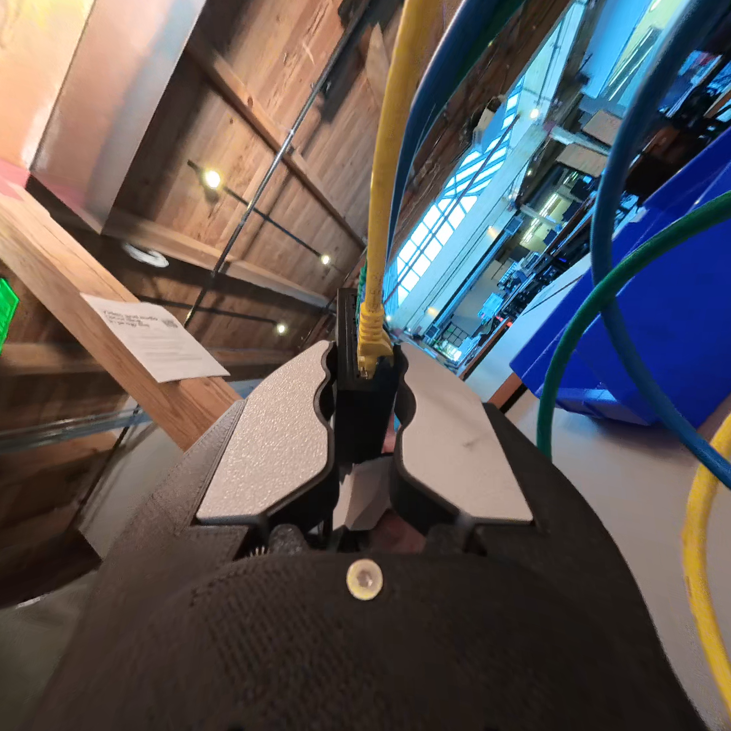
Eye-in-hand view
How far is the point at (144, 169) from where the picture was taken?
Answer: Looks like 88.7 inches.
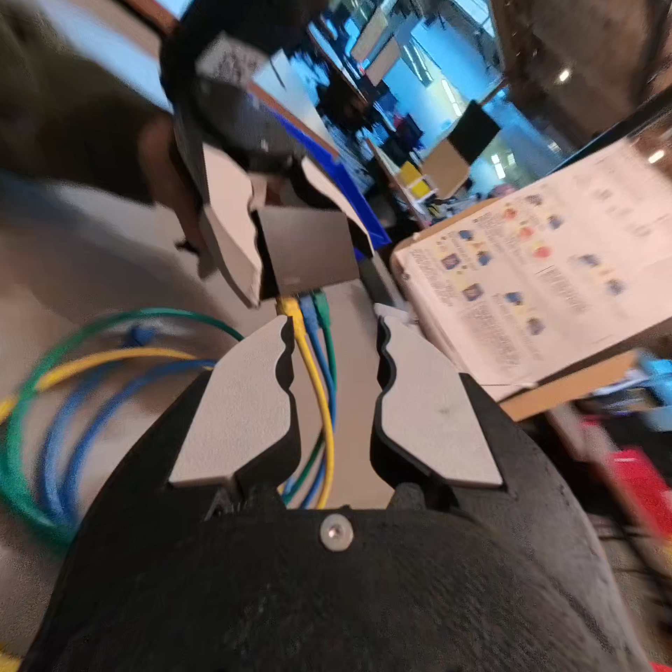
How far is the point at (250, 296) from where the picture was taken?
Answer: Looks like 5.8 inches.
